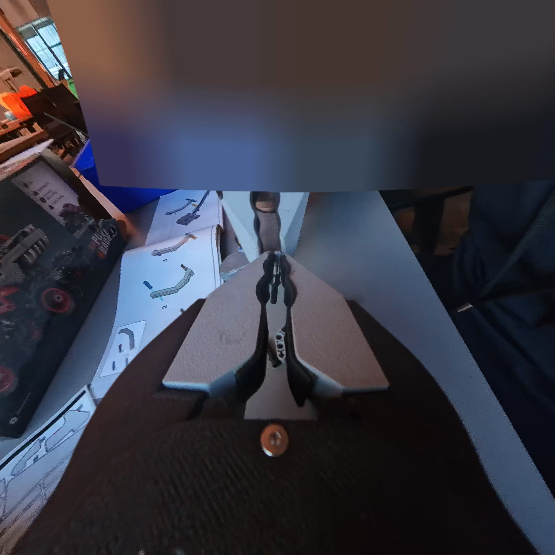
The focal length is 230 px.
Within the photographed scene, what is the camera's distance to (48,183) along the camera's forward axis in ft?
0.896

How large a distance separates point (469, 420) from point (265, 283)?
14.5 cm

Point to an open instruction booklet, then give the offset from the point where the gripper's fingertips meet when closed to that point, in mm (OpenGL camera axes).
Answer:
(171, 270), offset (-125, -7, -123)

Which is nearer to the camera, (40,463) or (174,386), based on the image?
(174,386)

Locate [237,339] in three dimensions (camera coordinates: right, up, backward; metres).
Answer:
(-0.013, -0.021, -0.078)

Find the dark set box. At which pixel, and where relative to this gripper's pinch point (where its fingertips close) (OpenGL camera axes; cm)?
[45,270], offset (-24.7, -0.7, -9.5)

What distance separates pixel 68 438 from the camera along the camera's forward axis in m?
0.189

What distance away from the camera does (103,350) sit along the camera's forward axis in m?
0.241

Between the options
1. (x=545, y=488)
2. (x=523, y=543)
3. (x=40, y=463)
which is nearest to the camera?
(x=523, y=543)

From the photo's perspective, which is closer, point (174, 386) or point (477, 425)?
point (174, 386)

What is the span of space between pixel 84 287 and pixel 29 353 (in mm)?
91

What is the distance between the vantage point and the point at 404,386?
0.211 ft

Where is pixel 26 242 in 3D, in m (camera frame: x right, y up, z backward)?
(-0.255, 0.036, -0.236)

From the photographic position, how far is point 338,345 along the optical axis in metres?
0.076

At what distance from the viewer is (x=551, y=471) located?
19.3 centimetres

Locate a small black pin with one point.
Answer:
(274, 284)

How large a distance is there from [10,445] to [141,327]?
5.15 inches

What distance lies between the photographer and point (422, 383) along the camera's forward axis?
65 millimetres

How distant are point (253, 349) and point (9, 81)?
279.80 inches

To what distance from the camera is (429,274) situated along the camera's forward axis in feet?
1.052
